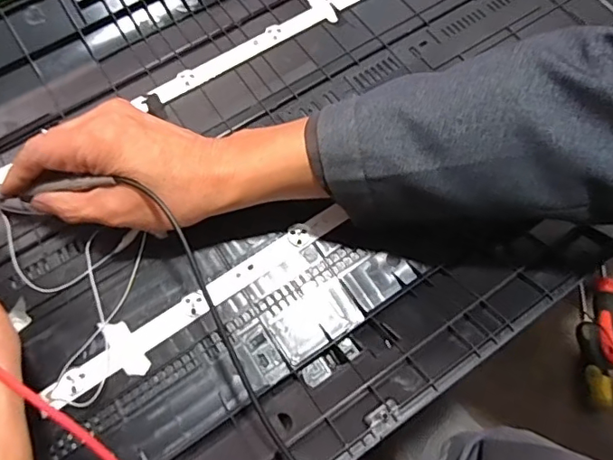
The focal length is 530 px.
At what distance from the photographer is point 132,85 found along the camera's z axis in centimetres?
41.6

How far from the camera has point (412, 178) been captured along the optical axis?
30.3 centimetres

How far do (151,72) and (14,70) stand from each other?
0.360ft

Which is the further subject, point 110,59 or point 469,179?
point 110,59

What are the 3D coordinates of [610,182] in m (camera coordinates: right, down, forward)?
(0.151, -0.026, 0.276)

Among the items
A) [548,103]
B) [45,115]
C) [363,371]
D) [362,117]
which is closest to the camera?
[548,103]

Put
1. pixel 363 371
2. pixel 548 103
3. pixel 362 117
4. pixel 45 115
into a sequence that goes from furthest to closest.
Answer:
pixel 45 115 > pixel 363 371 > pixel 362 117 > pixel 548 103

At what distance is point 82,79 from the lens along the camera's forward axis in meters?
0.416

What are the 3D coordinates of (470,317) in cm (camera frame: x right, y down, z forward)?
(9.9, 5.1, 34.7)

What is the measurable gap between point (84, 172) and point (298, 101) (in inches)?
7.08

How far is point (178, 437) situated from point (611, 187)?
11.00 inches

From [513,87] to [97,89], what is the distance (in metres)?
0.318

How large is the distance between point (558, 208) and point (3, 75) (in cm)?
41.0

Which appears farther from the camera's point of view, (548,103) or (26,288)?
(26,288)

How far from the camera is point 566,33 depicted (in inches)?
11.62

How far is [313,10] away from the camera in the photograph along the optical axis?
445 mm

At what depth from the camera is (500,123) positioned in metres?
0.283

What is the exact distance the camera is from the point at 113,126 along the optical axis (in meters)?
0.302

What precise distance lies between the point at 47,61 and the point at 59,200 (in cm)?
15.6

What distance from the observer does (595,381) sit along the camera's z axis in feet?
2.147

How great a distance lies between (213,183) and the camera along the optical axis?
322 mm

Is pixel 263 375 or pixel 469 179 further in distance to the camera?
pixel 263 375

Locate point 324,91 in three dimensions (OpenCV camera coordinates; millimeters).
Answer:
(13, -114, 421)
